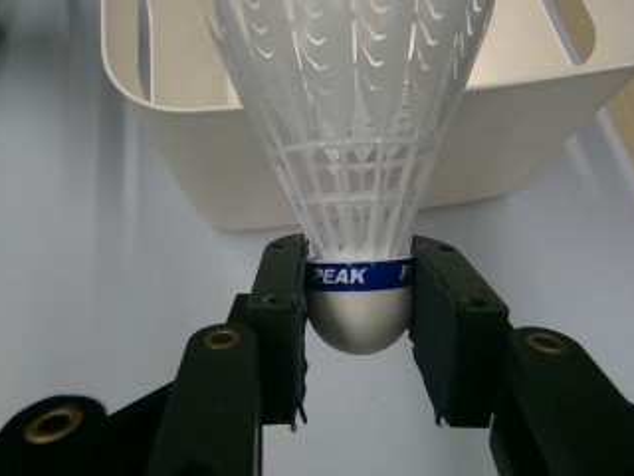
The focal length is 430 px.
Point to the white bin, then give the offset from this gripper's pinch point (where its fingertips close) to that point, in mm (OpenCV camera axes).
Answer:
(508, 110), offset (80, -65, 86)

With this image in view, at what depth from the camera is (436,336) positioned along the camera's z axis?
0.263ft

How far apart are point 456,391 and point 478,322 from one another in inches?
0.54

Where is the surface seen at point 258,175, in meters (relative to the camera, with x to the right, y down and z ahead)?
(-0.030, -0.032, 0.223)

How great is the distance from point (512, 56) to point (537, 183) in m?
0.097

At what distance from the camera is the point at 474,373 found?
0.243 ft

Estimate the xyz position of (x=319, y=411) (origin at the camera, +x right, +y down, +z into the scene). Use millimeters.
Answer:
(2, 108, 267)

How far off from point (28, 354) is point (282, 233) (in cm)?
18.1

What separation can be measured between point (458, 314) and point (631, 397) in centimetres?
29.0

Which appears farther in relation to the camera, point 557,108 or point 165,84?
point 165,84

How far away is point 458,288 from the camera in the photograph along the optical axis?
0.078m

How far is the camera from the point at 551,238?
31.8cm

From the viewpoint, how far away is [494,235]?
1.040 ft

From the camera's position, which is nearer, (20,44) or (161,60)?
(161,60)

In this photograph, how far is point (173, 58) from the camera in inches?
11.12

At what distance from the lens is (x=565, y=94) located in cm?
19.6

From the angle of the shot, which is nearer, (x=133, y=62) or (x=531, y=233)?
(x=133, y=62)

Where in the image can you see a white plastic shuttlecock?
(351, 127)

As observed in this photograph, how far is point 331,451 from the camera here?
0.848 ft
